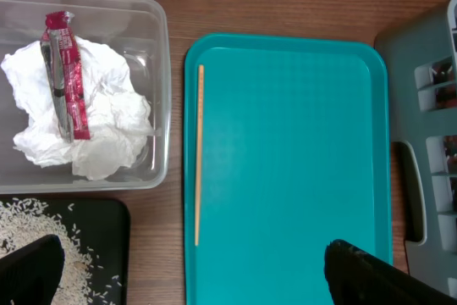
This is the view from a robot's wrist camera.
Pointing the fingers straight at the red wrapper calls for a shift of 4.9 inches left and 2.4 inches up.
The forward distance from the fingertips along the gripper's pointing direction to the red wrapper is 7.9 inches.
